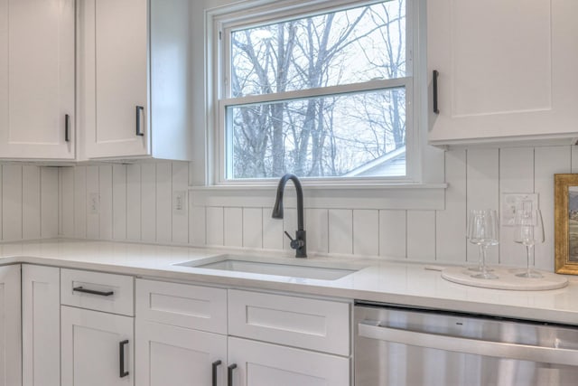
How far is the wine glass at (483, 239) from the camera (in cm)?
140.4
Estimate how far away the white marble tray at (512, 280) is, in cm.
130.5
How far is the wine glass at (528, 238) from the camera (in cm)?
136.2
